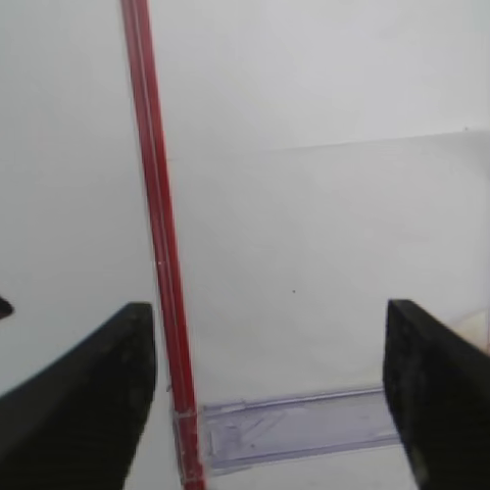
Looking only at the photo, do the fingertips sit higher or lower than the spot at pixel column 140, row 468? Higher
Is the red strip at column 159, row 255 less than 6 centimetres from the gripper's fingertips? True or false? False
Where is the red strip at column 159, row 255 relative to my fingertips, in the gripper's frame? Left by 5.1 centimetres; down by 3.1 centimetres; forward by 11.1 centimetres
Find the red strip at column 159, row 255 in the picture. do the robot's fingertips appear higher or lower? Lower
